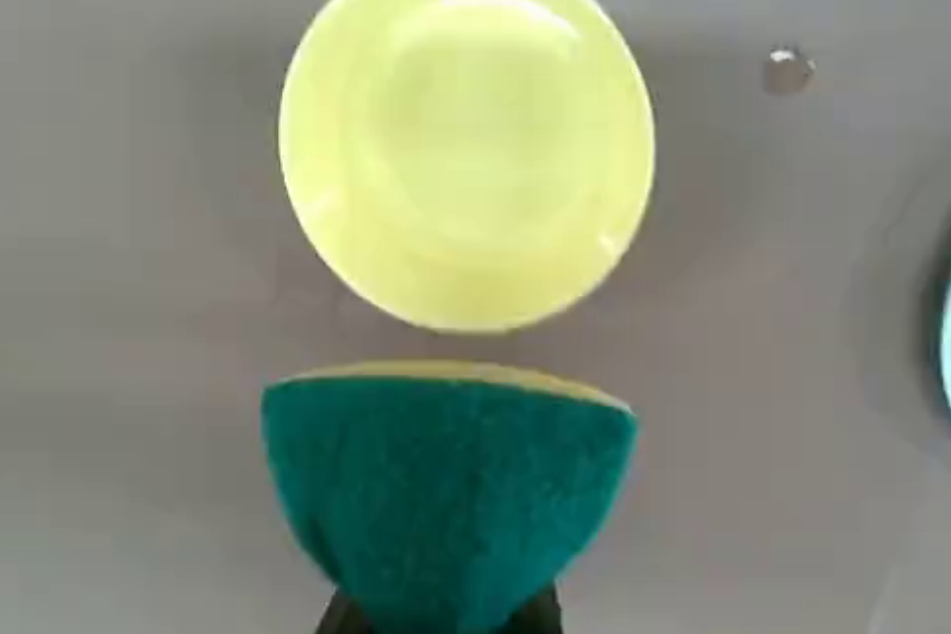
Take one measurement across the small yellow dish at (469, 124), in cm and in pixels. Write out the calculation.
Actual size ≈ 11.8 cm
Edges: (279, 139), (651, 139)
Apparent size = 651 - 279 = 372 px
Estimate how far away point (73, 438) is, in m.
0.360
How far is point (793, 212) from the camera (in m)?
0.285
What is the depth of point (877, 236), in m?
0.287
